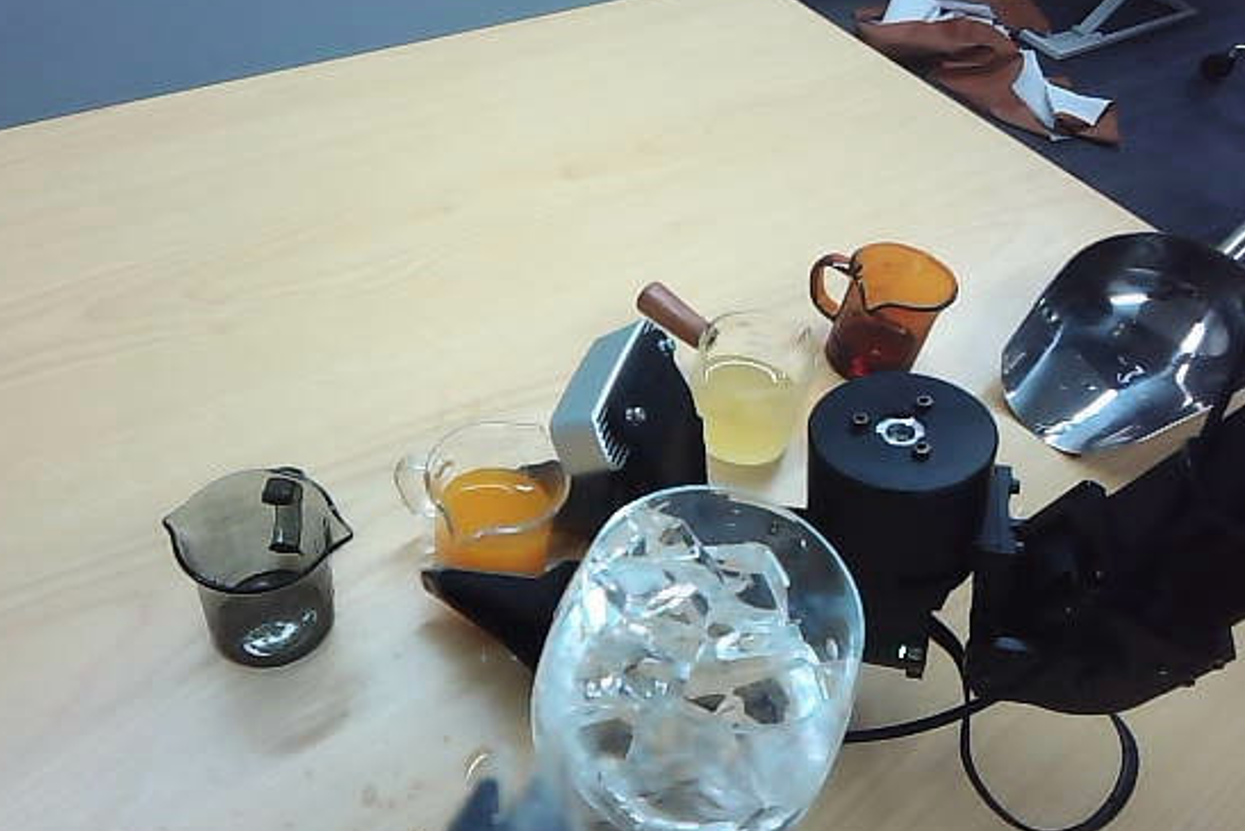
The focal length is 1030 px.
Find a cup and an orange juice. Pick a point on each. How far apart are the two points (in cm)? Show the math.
Cup: pixel (900, 288), depth ≈ 57.3 cm
Orange juice: pixel (495, 522), depth ≈ 42.8 cm
Gap across the image ≈ 23.8 cm
Depth gap = 57.3 − 42.8 = 14.5 cm
Total distance = √(gap across the image² + depth gap²) = √(23.8² + 14.5²) = 27.9 cm
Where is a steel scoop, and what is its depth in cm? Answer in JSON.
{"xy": [1152, 326], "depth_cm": 60.9}
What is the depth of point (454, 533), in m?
0.430
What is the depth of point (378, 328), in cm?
56.9
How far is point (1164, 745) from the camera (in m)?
0.449
